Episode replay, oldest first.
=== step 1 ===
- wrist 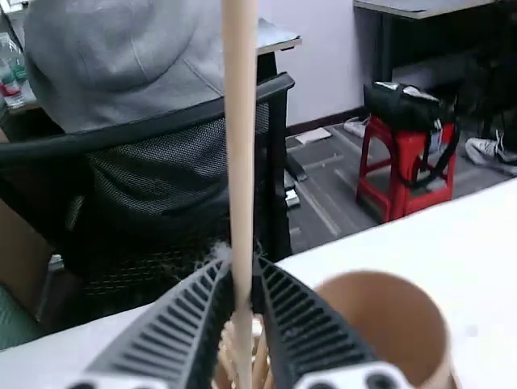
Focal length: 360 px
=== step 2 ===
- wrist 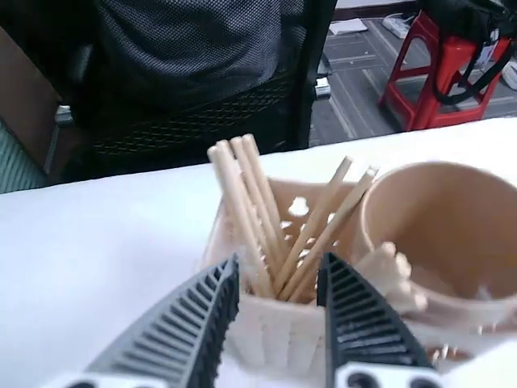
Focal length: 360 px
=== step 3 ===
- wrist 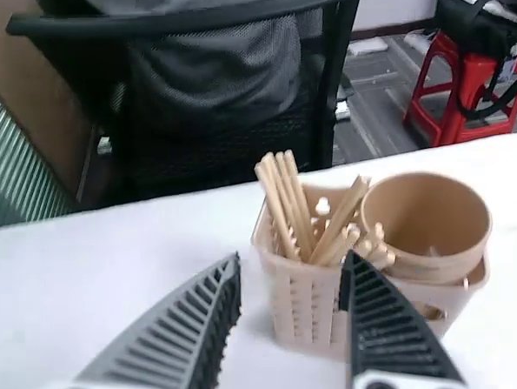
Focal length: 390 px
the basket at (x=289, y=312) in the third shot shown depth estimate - 0.30 m
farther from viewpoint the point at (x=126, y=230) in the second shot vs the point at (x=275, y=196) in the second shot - The point at (x=126, y=230) in the second shot
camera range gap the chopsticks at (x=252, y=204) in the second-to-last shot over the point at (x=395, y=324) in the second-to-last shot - 0.11 m
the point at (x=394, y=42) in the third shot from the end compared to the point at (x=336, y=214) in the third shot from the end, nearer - The point at (x=336, y=214) in the third shot from the end
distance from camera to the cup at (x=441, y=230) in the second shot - 0.21 m
